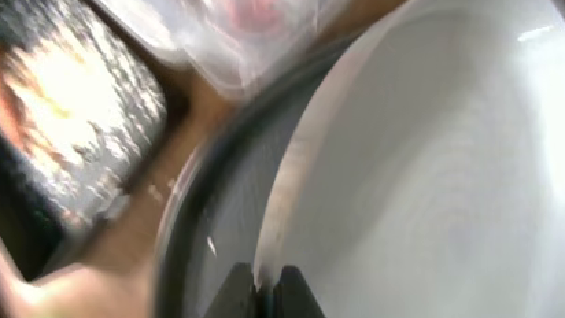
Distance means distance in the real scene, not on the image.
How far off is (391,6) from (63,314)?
1.158ft

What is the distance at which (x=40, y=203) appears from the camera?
387 millimetres

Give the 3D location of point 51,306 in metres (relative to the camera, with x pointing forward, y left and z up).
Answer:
(0.380, 0.199, -0.126)

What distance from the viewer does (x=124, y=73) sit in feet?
1.169

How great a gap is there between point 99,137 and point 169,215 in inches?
4.21

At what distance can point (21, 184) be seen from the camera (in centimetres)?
39.1

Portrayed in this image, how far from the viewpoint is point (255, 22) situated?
0.288 metres

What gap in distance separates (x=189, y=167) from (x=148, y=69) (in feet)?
0.330

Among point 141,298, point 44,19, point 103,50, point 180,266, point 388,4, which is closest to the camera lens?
point 388,4

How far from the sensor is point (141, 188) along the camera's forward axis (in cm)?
34.6

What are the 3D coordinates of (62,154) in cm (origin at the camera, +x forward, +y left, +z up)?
(37.7, 19.1, 0.4)

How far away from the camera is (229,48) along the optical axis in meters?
0.312

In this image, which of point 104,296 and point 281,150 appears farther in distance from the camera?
point 104,296

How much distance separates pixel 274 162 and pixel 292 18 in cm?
9.4

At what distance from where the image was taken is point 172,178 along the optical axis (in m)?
0.335

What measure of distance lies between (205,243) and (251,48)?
0.140 meters

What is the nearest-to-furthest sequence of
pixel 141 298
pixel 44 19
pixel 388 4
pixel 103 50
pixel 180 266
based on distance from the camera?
pixel 388 4
pixel 180 266
pixel 141 298
pixel 103 50
pixel 44 19

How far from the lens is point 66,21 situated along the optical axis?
38.8cm

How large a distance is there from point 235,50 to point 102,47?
0.135 m

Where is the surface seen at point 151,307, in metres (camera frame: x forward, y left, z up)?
(0.310, 0.091, -0.102)

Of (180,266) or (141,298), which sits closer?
(180,266)

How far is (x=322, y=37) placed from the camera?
0.936 feet

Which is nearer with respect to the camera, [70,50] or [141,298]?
[141,298]
